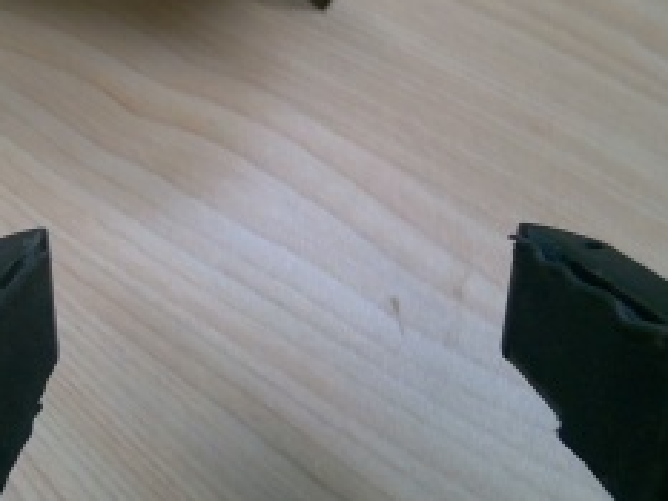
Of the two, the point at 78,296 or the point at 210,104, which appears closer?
the point at 78,296

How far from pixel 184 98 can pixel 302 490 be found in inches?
4.63

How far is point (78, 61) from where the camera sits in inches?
7.43

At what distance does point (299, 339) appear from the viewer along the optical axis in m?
0.159

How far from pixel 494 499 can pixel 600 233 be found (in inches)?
3.20

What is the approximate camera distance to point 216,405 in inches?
5.83

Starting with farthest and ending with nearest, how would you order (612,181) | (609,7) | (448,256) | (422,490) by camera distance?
1. (609,7)
2. (612,181)
3. (448,256)
4. (422,490)

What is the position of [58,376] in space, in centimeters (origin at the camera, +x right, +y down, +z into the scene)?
(-6.7, 3.1, 14.4)

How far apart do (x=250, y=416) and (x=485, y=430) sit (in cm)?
5.5

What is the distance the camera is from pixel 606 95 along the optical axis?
0.212 meters

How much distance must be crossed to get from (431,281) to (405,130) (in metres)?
0.050

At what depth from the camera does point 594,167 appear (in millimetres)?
198

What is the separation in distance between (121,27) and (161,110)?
0.040 m

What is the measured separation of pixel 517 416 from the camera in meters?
0.159

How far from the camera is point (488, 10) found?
225 millimetres

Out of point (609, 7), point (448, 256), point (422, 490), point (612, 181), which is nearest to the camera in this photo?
point (422, 490)

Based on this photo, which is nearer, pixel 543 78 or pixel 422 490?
pixel 422 490

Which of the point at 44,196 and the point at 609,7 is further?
the point at 609,7

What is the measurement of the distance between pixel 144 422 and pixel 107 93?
0.336ft

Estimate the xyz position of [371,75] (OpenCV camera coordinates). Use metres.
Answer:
(0.011, -0.056, 0.203)

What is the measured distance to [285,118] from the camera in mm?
190

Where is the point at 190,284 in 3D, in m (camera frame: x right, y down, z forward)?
(-0.038, 0.009, 0.160)

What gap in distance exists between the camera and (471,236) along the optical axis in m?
0.181
